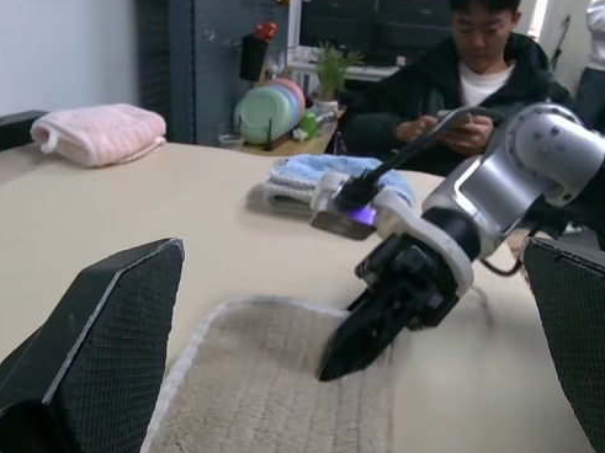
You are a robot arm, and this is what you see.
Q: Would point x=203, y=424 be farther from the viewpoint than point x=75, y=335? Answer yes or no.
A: yes
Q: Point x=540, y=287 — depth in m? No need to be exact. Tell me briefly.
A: Close to 0.09 meters.
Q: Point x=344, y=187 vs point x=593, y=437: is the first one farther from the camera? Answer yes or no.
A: yes
